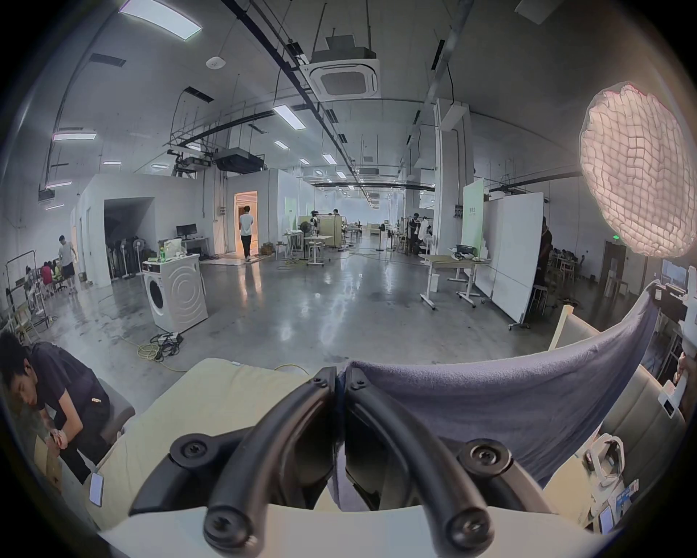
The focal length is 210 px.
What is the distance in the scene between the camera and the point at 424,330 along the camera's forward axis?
2306 millimetres

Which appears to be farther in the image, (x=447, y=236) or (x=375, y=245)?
(x=375, y=245)

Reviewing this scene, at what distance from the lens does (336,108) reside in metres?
4.830

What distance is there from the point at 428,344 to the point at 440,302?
4.385 ft

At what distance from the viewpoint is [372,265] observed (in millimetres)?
5544

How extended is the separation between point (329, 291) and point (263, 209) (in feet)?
14.996

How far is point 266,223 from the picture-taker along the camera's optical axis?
647.6cm

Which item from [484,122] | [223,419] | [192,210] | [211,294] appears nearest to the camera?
[223,419]

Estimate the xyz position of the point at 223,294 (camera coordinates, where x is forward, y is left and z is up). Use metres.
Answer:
(3.229, 2.221, -0.258)

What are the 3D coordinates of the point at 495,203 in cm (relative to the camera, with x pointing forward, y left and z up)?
(294.1, -265.0, 136.8)

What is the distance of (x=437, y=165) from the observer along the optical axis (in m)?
5.193

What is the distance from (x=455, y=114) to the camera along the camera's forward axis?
2863 mm

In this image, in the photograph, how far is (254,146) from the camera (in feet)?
18.180

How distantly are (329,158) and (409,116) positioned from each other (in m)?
3.082

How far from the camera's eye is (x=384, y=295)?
342.5 centimetres

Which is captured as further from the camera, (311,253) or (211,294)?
(311,253)

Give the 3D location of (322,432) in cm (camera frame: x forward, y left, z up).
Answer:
(7.4, 1.2, -6.7)

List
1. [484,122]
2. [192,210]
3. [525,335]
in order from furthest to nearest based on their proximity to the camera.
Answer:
[192,210], [484,122], [525,335]

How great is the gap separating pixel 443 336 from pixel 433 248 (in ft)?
13.859

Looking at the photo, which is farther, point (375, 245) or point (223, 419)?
point (375, 245)

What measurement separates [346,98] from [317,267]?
3.852 metres

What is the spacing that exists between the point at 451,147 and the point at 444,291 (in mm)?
4274

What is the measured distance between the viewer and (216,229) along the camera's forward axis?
6.036 m
